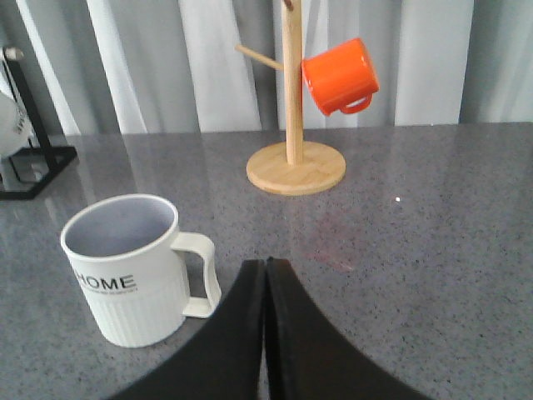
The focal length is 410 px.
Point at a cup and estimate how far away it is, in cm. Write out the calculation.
Pixel: (125, 245)
Opposite edges: (115, 197), (176, 329)
Apparent span = √((176 - 115)² + (329 - 197)²) = 145 px
True span ≈ 11.7 cm
Distance from the camera = focal length · true span / apparent span = 410 · 11.7 / 145 = 33.1 cm
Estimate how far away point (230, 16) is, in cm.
57.6
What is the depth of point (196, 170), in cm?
56.9
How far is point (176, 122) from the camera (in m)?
0.703
